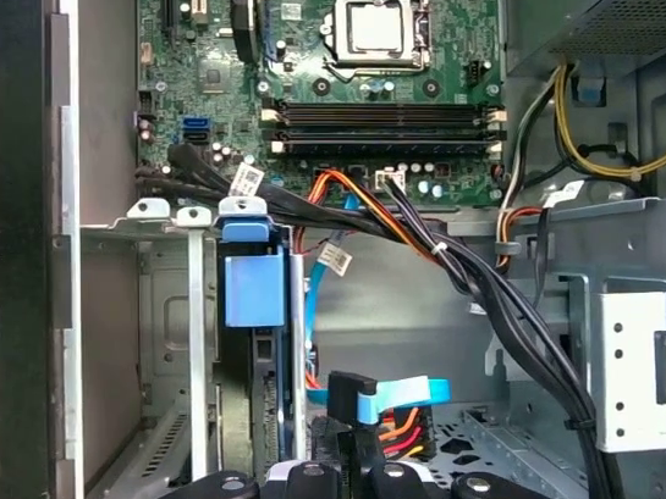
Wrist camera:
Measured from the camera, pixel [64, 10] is 6.3in away.
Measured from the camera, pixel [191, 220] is 6.9in away.
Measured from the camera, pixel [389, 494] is 4.0in away.
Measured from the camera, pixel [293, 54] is 12.7in away.
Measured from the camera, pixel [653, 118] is 13.7in away.
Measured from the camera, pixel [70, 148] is 6.4in away.
